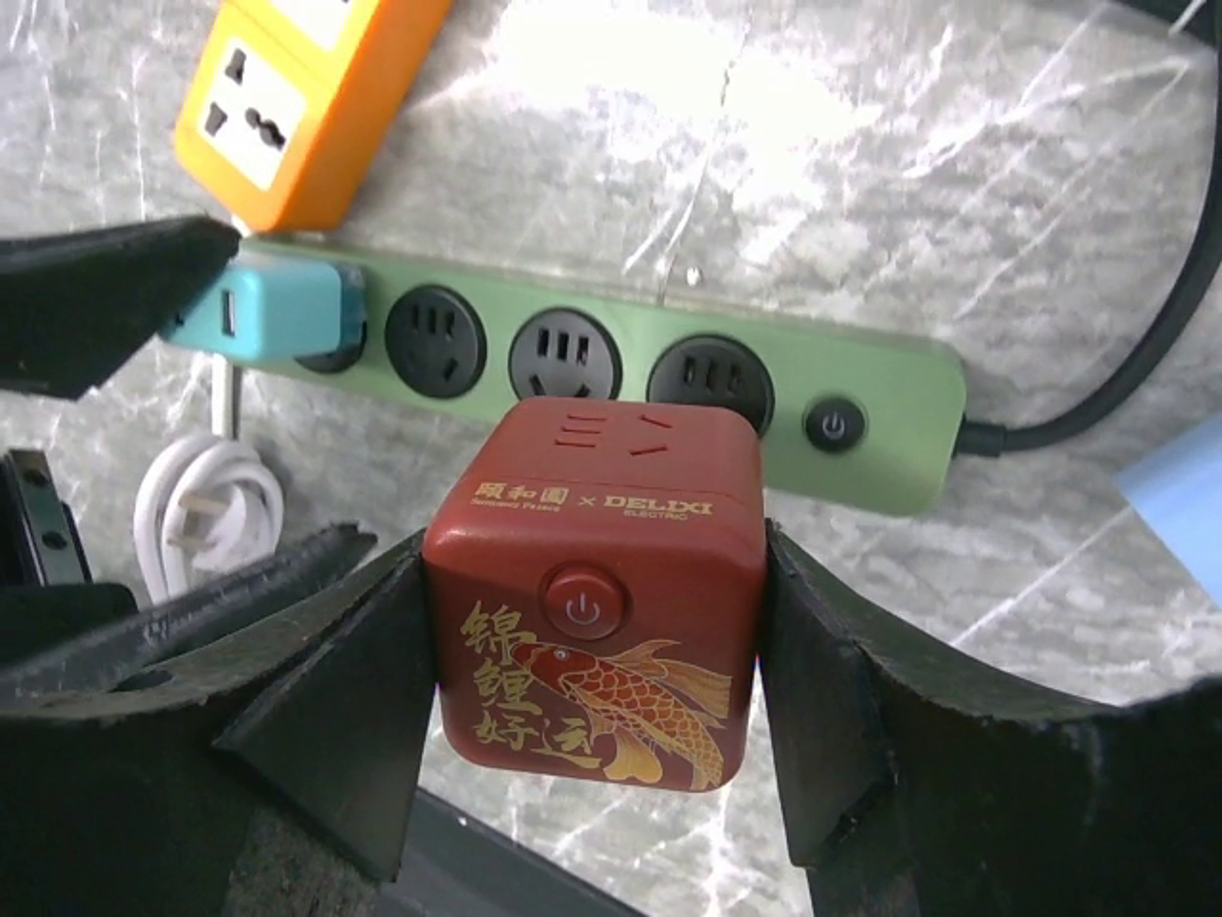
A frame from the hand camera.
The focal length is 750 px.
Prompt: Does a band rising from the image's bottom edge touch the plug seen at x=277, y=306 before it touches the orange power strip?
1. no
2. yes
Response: 2.

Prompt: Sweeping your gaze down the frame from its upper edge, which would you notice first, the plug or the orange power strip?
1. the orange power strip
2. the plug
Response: 1.

